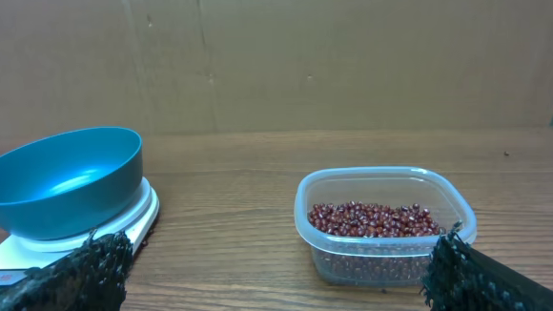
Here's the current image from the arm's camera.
Which sideways direction, as seen in the image, moves the gripper away from the white scale located at (x=20, y=254)?
Right.
which way would the teal bowl located at (x=64, y=172) have to go, left or right, to be in the middle of the frame horizontally?
Right.
Should the gripper go up or down in the frame to retreat from the white scale located at (x=20, y=254)?
Up.
Moving the teal bowl located at (x=64, y=172) toward the white scale located at (x=20, y=254): up or down, as seen in the picture?
Down.
